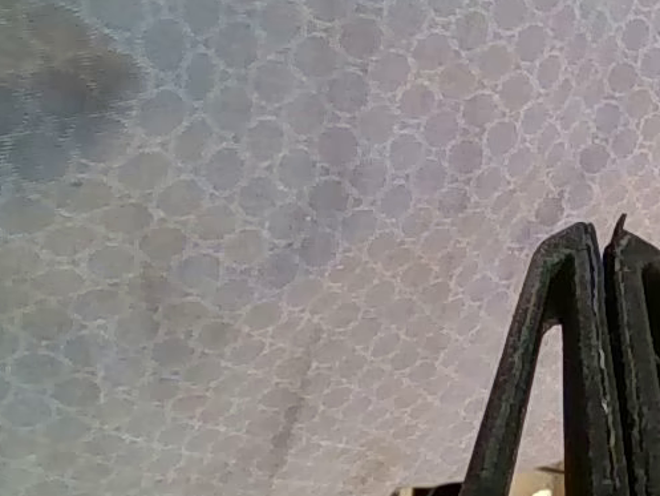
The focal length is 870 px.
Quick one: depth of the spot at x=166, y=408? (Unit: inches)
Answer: 6.4
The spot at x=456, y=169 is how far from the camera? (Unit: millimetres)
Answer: 161
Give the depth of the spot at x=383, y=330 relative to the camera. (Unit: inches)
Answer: 6.9
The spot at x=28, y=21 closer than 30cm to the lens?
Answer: Yes
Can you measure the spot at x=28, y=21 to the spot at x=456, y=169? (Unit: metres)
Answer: 0.074
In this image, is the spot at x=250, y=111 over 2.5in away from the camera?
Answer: Yes
